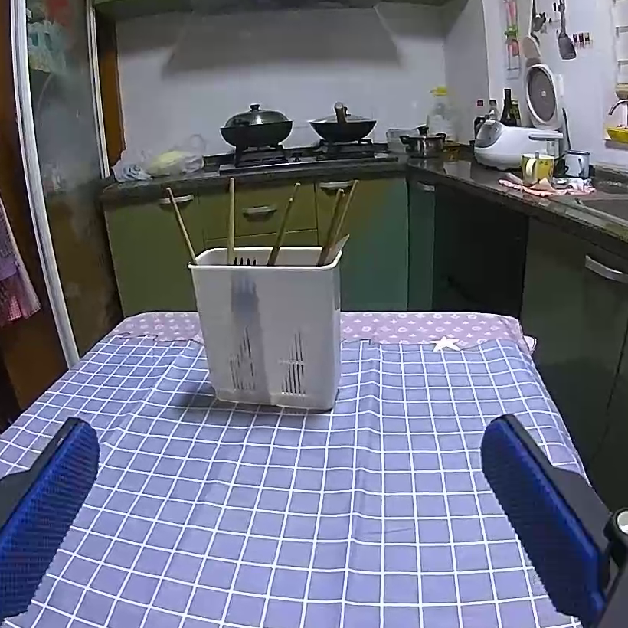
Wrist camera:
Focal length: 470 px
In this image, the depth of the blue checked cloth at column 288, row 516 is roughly 34.8 cm.
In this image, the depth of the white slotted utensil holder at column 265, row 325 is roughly 45.8 cm.
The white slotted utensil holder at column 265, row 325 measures 14.1 cm across.
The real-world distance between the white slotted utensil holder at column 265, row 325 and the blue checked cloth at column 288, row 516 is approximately 18.5 cm.
